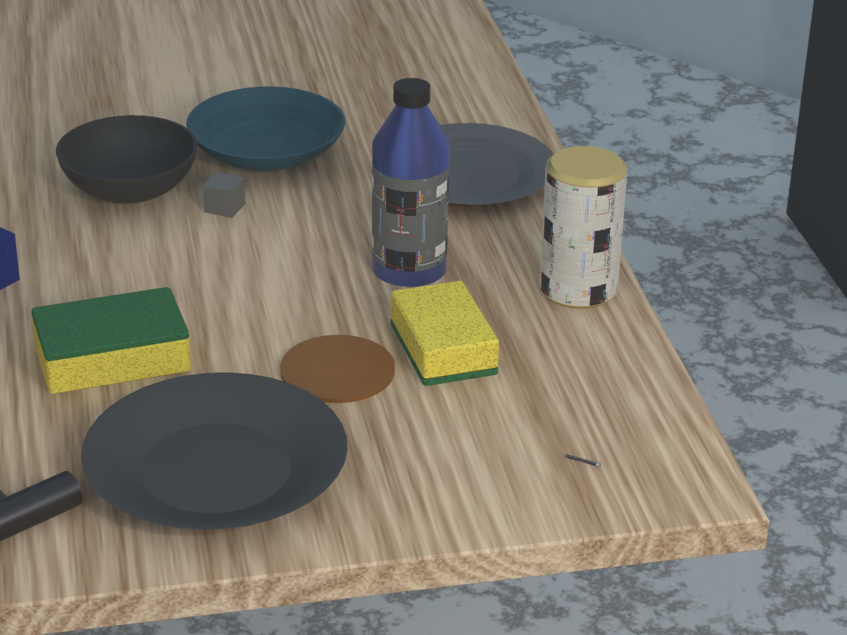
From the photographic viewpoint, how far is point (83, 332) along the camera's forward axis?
5.112 feet

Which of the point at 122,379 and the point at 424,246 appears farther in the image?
the point at 424,246

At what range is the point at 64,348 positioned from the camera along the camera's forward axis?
1539 millimetres

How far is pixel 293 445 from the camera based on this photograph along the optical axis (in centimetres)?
149.0

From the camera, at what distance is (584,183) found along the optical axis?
1.603 m

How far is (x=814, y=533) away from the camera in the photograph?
292.8 cm

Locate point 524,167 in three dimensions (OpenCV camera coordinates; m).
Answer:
(0.093, -0.139, 1.862)

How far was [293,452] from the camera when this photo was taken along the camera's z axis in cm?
148.4

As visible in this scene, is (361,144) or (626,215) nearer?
(361,144)

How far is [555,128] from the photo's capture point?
4.006 metres

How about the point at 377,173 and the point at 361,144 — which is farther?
the point at 361,144

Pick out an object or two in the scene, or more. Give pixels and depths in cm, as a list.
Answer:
- bowl (266, 127): 192.5 cm
- can (582, 226): 162.2 cm

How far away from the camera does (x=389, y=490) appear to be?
4.780 ft

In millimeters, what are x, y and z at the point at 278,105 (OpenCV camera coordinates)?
(-140, -204, 1933)

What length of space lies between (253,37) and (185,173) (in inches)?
14.06

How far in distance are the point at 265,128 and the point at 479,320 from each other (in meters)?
0.428

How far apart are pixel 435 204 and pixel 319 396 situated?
21.1 centimetres
